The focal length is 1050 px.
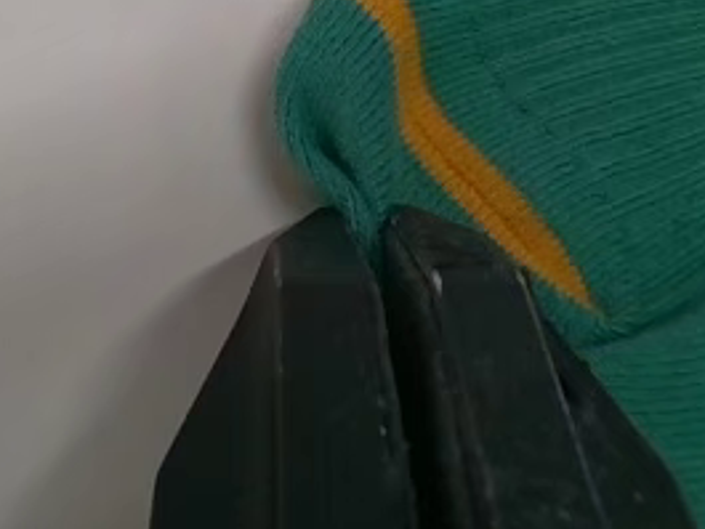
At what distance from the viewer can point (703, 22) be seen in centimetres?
13.0

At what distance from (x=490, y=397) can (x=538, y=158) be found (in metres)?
0.052

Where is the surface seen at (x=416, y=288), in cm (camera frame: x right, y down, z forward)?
(0.4, 0.2, 7.8)

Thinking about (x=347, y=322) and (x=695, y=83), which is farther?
(x=695, y=83)

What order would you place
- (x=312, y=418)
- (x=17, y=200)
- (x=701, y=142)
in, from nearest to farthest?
1. (x=312, y=418)
2. (x=17, y=200)
3. (x=701, y=142)

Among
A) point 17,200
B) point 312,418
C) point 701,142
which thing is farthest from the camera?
point 701,142

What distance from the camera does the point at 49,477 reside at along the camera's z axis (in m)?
0.092

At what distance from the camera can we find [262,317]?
0.253ft

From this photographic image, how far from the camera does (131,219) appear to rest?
98 millimetres

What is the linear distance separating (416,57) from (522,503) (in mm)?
59

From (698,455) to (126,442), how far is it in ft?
0.189

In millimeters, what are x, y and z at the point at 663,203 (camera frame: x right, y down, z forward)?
(34, -7, 121)

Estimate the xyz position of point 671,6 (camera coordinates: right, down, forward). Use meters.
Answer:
(0.038, -0.031, 0.128)

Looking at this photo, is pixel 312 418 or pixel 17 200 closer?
pixel 312 418

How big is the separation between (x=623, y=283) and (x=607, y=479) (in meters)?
0.053

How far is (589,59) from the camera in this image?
120 millimetres

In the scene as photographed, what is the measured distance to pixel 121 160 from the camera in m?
0.098

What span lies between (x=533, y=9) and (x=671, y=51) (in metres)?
0.020

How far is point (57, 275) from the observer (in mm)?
95

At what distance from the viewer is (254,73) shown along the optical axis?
0.341 ft

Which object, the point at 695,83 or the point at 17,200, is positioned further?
the point at 695,83

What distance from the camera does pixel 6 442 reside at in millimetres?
91

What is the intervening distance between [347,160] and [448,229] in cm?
1.8
